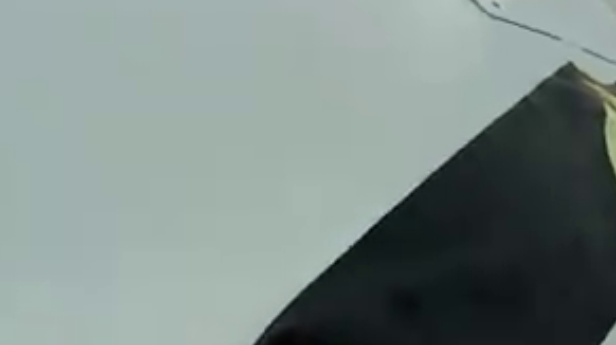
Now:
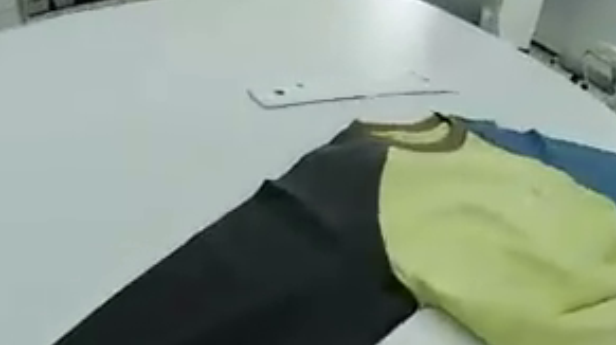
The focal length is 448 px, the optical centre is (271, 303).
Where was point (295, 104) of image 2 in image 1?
[510, 22]
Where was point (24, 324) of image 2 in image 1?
[312, 163]
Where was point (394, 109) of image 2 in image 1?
[585, 63]
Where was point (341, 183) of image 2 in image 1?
[580, 121]
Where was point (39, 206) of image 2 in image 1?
[281, 25]
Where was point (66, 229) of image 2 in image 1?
[333, 62]
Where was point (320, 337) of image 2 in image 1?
[605, 270]
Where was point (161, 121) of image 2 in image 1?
out of view
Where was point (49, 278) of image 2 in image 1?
[332, 113]
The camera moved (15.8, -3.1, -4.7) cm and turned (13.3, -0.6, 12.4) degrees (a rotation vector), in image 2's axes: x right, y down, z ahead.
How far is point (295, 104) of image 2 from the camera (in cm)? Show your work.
Same point in image 1: (510, 22)
Lens distortion: too large to triangulate
Depth by eye ≈ 43.2 cm
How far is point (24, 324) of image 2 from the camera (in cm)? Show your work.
Same point in image 1: (312, 163)
Lens distortion: too large to triangulate
Depth by eye ≈ 23.7 cm
